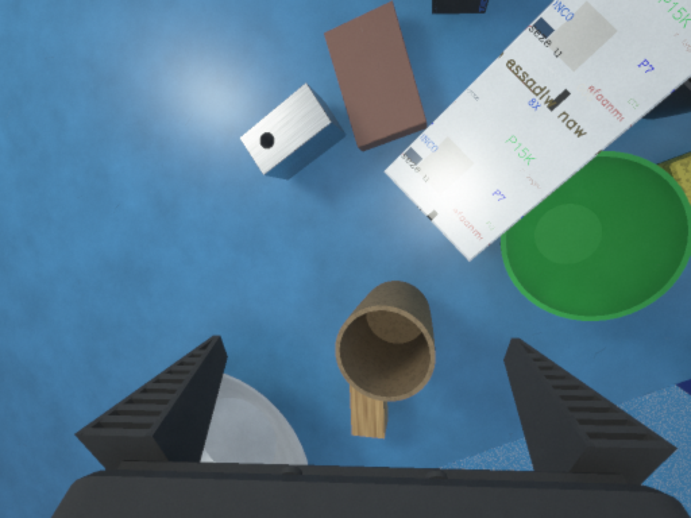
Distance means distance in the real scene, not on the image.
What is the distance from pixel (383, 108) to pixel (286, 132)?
9 centimetres
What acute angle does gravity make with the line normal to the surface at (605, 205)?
42 deg
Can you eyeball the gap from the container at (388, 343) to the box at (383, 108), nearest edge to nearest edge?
13 centimetres
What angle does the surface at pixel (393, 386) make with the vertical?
1 deg
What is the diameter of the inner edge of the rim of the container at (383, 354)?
7 centimetres
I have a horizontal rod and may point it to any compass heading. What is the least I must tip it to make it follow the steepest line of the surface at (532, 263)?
45 deg
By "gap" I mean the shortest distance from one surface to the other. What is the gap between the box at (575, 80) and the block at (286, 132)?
8 centimetres
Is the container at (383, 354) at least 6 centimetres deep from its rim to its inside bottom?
Yes
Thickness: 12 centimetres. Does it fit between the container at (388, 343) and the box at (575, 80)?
No
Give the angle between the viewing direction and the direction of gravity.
16 deg
